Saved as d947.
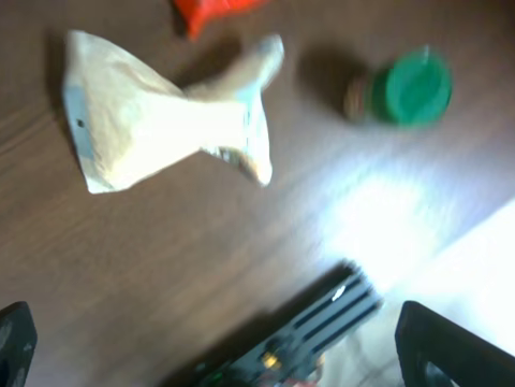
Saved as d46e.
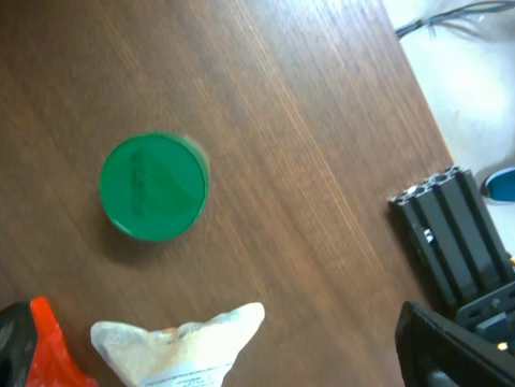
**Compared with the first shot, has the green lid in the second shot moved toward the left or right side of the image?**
left

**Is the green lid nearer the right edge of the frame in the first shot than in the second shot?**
yes

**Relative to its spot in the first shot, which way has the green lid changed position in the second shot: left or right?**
left

